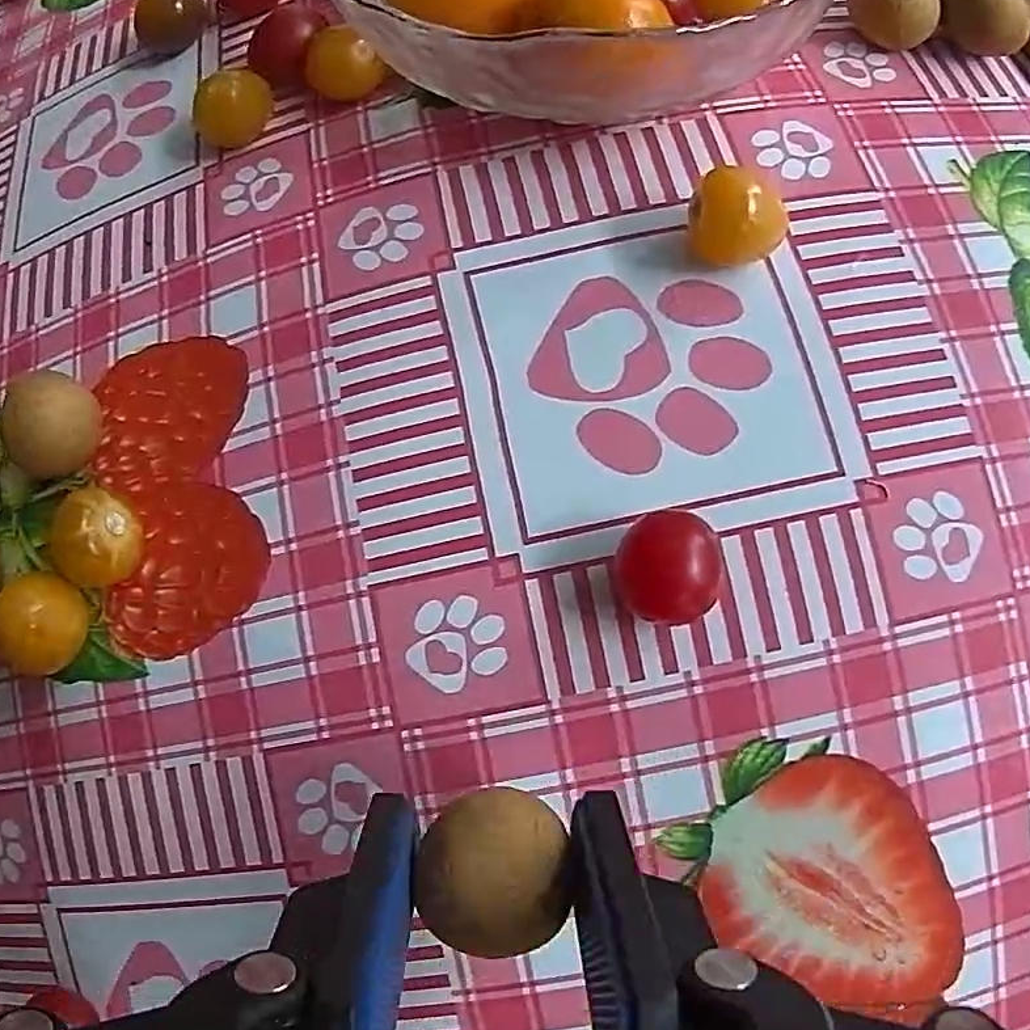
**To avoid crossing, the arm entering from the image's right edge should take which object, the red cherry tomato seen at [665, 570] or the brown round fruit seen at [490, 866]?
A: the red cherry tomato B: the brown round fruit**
A

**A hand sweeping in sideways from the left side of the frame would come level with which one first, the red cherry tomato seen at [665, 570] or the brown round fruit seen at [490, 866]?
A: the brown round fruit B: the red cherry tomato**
A

